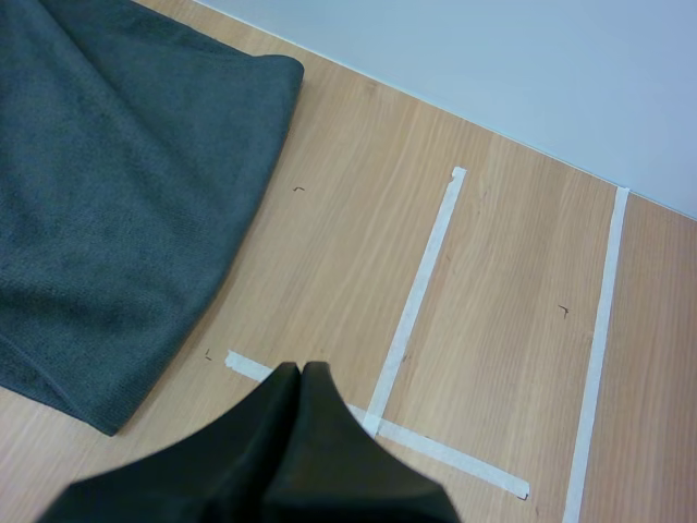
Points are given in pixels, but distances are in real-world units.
From point [595, 120], how far is point [32, 53]? ~49.7 cm
How far would I have to move to get from point [392, 121] to point [43, 462] in a straight line? ~38.5 cm
Is point [457, 423] nearer to the point the photo was taken from than point [392, 121]? Yes or no? yes
Which is farther away in this picture, point [32, 53] or point [414, 429]? point [32, 53]
For this photo, is point [43, 462] or point [595, 120] closer to the camera? point [43, 462]
More than 89 cm between the camera and point [297, 186]? Yes or no? no
